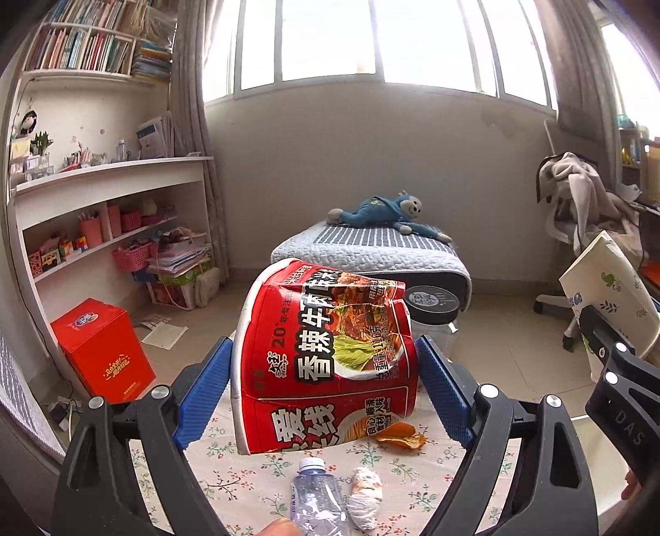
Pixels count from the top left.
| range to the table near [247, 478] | 243 mm |
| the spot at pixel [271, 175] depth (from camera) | 1208 mm |
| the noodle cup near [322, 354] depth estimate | 109 mm |
